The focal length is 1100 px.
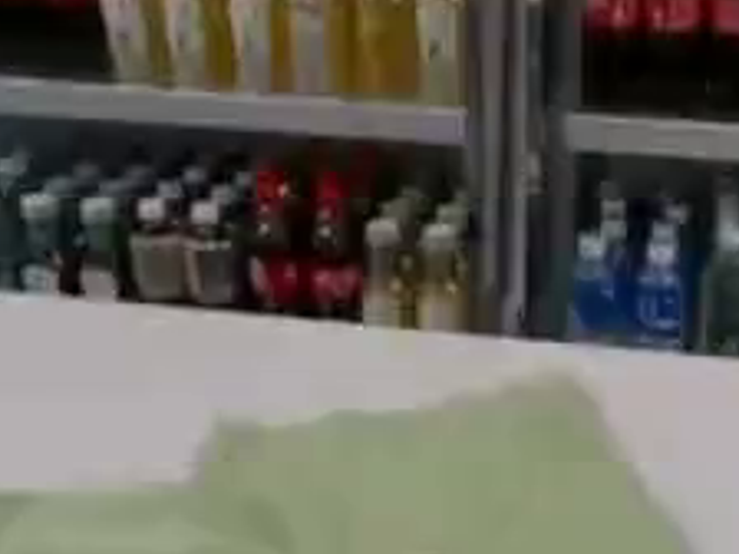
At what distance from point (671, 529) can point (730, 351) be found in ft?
2.979

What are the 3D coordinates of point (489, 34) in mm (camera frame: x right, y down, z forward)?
(125, -247, 1137)

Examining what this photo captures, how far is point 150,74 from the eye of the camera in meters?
1.376

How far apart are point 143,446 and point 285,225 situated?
2.982 ft

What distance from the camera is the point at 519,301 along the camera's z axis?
50.00 inches

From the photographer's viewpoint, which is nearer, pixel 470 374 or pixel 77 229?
pixel 470 374

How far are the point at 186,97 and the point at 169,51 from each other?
62 mm

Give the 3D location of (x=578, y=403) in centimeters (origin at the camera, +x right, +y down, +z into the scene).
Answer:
(9.6, 5.8, 49.8)

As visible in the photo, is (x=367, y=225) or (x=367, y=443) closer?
(x=367, y=443)

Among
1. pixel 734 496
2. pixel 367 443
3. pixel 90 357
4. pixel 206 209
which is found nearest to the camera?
pixel 734 496

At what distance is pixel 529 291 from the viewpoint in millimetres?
1298

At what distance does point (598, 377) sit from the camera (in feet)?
1.716

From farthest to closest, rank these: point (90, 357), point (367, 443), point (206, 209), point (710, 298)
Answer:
point (206, 209) → point (710, 298) → point (90, 357) → point (367, 443)

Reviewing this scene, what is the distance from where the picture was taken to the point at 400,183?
1.493 metres

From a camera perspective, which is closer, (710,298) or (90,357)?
(90,357)

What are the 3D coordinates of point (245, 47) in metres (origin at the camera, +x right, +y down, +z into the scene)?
(-0.131, -0.258, 1.329)

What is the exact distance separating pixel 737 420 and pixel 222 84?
0.983m

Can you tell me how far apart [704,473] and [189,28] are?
1028 mm

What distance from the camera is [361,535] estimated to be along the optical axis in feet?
1.371

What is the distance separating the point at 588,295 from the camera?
1.282m

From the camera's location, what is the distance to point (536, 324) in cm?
131.0

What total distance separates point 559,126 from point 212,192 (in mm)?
486

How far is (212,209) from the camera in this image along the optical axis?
142.6cm
